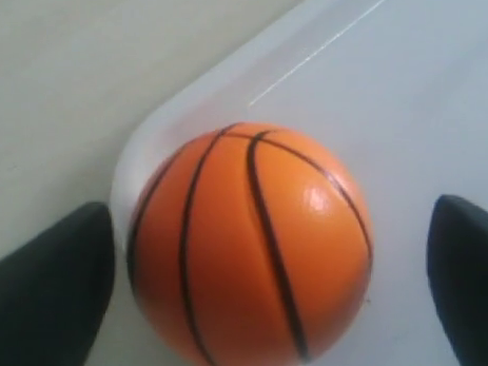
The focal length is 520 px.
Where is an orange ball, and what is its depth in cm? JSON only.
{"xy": [251, 251], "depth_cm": 10.3}
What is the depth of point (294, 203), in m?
0.107
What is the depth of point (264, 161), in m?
0.111
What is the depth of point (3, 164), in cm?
16.4
